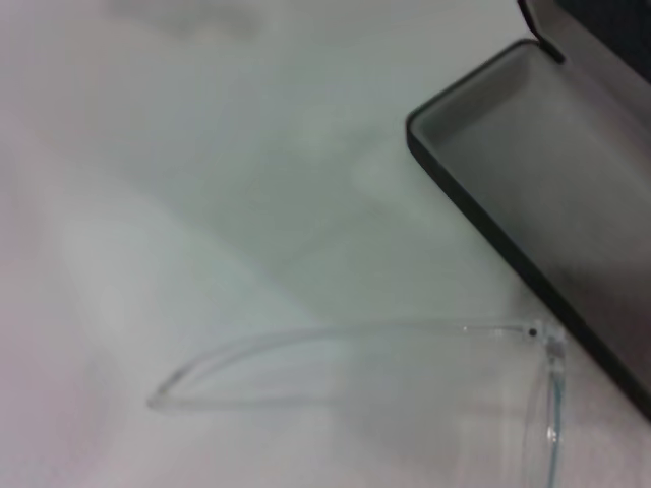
### Estimate the distance from the camera to point (557, 207). Use mm. Leave out the unit.
231

### Is it point (142, 100) or point (138, 426) that's farther from the camera?
point (142, 100)

### How distant is point (431, 221) from point (432, 442) (mm)? Leave out the unit.
82

### From the viewpoint of this shot, is point (436, 414) under 100 mm away?
no

